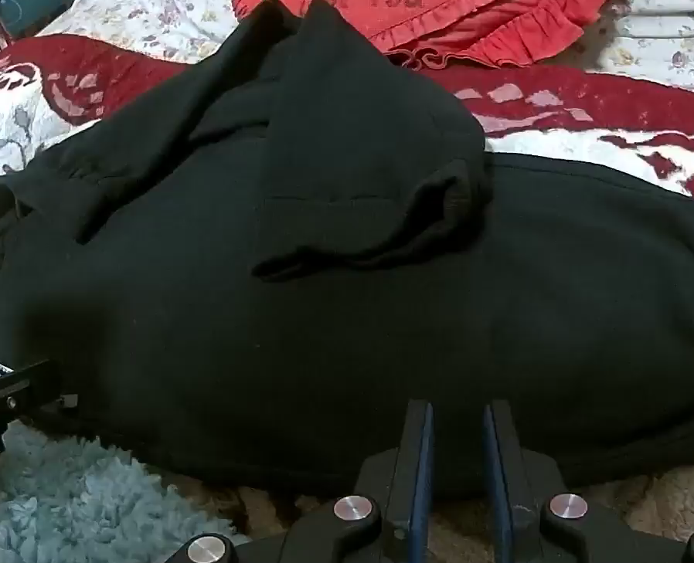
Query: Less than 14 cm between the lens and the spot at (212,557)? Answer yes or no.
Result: yes
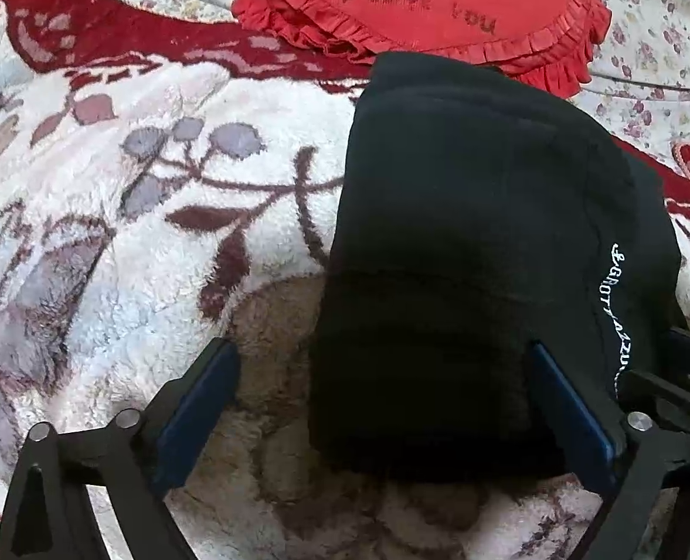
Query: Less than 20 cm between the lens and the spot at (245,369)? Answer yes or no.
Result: yes
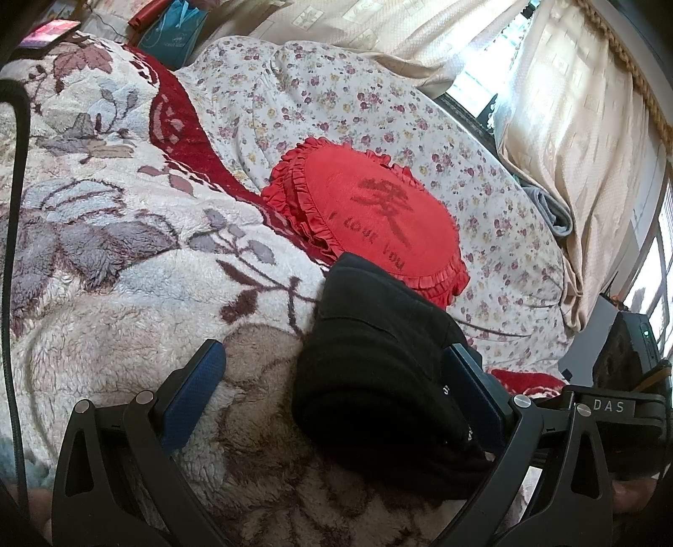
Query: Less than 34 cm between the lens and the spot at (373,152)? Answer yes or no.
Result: no
